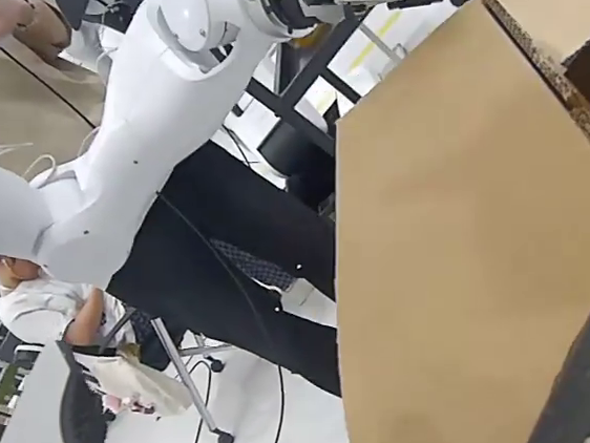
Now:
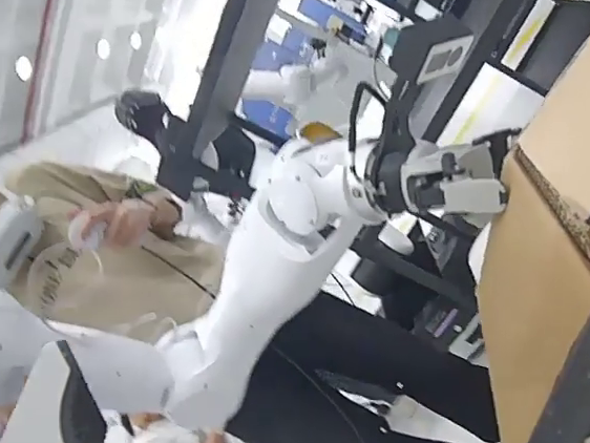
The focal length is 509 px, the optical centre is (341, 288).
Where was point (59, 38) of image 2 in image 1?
out of view
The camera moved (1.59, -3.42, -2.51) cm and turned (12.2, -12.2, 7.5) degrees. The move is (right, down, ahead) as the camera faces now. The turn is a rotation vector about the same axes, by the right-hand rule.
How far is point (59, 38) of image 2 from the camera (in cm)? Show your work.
In image 1: out of view, so can't triangulate
Depth by eye ≈ 473.0 cm
